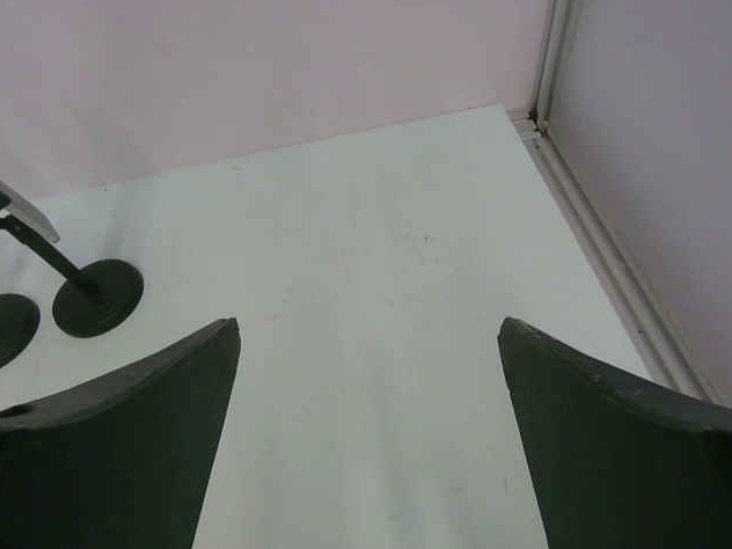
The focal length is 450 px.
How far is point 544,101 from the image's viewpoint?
67.5cm

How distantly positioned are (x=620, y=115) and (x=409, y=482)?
46.8 centimetres

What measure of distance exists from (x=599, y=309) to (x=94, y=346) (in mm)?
576

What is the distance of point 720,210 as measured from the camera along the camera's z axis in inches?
15.88

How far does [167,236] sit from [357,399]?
0.36m

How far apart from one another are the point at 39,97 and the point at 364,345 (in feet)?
1.76

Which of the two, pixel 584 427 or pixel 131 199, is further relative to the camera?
pixel 131 199

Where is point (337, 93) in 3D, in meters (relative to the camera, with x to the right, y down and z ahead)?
(-0.040, -0.259, 0.648)

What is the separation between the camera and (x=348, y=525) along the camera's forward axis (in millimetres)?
391

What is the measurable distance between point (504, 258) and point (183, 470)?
1.548 ft

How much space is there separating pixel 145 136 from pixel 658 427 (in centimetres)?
73.1

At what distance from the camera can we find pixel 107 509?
77mm

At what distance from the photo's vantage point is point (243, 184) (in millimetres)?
667

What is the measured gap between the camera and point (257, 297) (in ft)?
1.79

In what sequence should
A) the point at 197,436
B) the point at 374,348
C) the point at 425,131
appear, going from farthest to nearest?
the point at 425,131, the point at 374,348, the point at 197,436

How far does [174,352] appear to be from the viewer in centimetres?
11.1

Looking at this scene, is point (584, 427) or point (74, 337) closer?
point (584, 427)

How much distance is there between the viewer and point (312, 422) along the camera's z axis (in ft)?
1.47

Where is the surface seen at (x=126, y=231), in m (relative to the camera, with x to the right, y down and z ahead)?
(-0.341, -0.062, 0.647)

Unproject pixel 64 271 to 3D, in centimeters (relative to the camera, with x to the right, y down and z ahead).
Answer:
(-35.2, -0.3, 52.7)

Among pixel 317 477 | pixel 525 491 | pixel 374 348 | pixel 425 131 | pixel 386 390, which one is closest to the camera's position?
pixel 525 491

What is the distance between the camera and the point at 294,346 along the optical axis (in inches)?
19.68

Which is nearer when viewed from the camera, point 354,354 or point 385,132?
point 354,354
